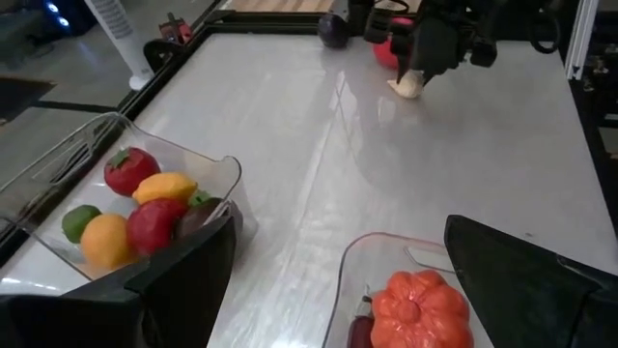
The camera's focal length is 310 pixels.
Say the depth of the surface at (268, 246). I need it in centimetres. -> That's 39.1 cm.
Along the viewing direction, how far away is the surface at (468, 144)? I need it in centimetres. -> That's 44.5 cm.
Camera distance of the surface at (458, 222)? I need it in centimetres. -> 9.9 cm.
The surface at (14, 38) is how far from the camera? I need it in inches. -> About 109.7 in.
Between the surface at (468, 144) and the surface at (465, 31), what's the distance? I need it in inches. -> approx 6.0 in
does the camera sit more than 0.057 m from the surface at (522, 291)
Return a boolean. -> True
